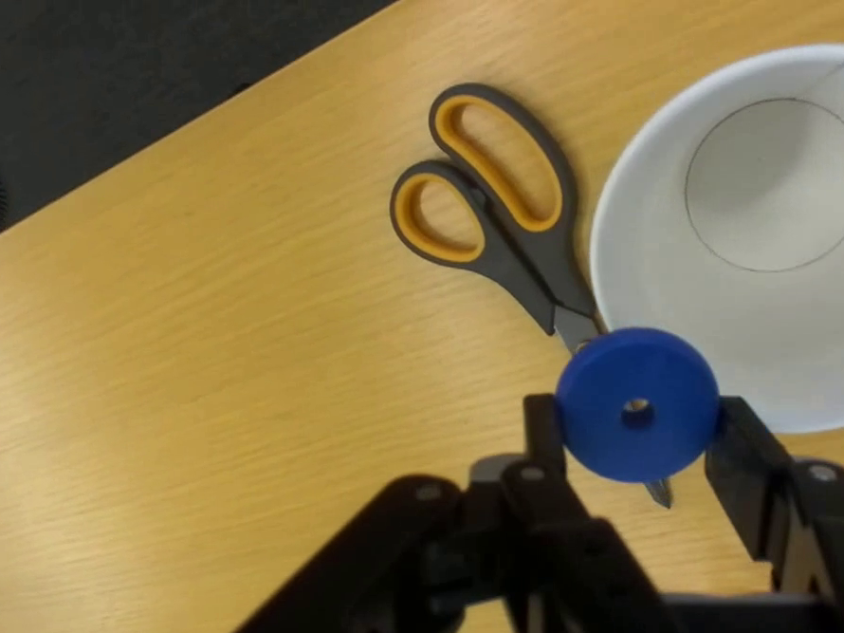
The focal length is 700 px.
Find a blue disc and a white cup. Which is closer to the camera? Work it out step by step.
Blue disc: at (635, 395), depth ≈ 15.4 cm
White cup: at (808, 224), depth ≈ 25.0 cm
Compare the depths: 15.4 < 25.0
Closer to the camera: blue disc
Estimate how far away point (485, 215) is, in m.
0.29
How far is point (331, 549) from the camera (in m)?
0.10
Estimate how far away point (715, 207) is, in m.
0.26
